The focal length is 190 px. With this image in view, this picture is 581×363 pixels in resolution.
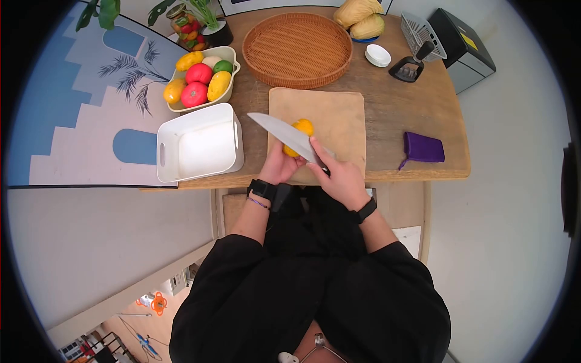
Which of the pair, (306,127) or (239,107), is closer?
(306,127)

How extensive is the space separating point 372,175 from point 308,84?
0.314 metres

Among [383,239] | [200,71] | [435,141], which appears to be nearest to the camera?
[383,239]

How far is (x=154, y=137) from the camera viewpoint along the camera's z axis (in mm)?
403

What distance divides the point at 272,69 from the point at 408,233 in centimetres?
147.3

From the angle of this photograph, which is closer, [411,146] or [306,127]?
[306,127]

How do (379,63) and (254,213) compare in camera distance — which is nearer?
(254,213)

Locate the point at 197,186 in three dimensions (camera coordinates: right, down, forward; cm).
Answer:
(-28.1, -1.2, 49.7)

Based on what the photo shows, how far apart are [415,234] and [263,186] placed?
144.6 cm

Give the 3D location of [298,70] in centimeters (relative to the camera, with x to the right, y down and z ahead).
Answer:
(1.7, -36.6, 48.3)

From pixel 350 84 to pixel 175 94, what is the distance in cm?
51.4

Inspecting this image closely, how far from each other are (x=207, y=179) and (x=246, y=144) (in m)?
0.152

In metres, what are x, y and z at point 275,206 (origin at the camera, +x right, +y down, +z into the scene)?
(-0.038, 0.037, 0.417)

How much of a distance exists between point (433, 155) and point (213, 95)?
0.653m

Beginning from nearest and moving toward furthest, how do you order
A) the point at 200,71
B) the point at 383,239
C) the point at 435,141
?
1. the point at 383,239
2. the point at 200,71
3. the point at 435,141

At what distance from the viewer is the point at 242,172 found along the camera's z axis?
19.76 inches

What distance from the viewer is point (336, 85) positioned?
490 mm

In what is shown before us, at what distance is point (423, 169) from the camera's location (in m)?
0.475

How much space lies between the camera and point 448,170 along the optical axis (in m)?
0.472

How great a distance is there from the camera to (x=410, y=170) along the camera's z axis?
478mm

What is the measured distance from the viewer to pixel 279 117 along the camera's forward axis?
0.468 meters

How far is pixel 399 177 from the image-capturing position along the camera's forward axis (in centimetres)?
48.4

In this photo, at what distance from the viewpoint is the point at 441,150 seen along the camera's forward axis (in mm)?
440
